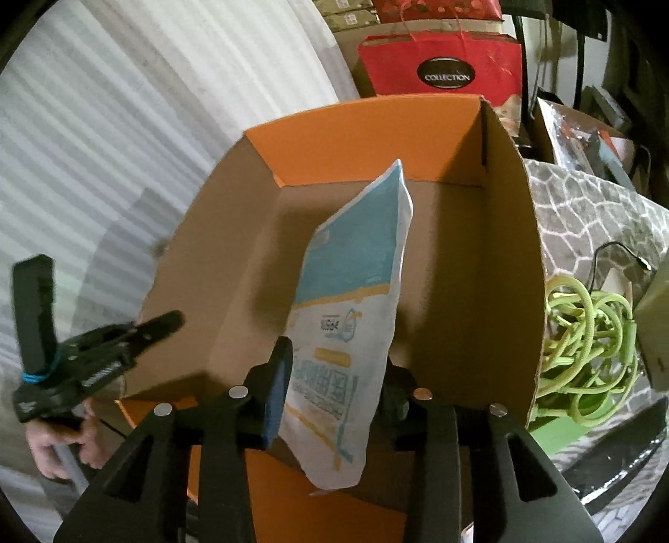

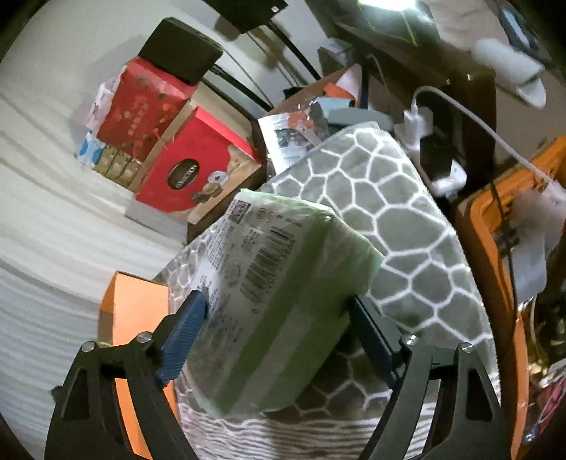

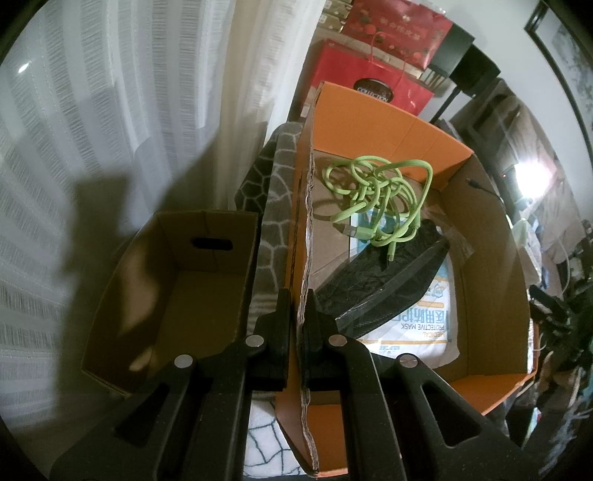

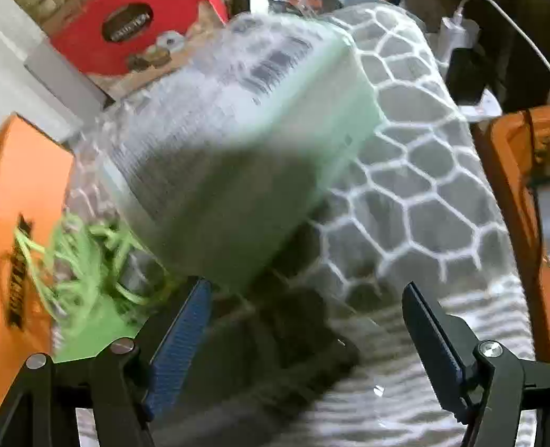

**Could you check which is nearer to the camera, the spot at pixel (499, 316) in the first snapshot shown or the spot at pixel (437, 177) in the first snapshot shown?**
The spot at pixel (499, 316) in the first snapshot shown

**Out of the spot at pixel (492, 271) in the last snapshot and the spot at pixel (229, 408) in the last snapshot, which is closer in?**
The spot at pixel (492, 271) in the last snapshot

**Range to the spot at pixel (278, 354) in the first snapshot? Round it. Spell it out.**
Ten centimetres

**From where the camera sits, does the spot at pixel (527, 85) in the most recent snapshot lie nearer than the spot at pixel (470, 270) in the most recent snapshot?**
No

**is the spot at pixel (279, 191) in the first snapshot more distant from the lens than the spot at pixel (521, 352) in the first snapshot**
Yes

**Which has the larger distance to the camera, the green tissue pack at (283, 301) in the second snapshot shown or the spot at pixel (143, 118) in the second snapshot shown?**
The spot at pixel (143, 118) in the second snapshot shown

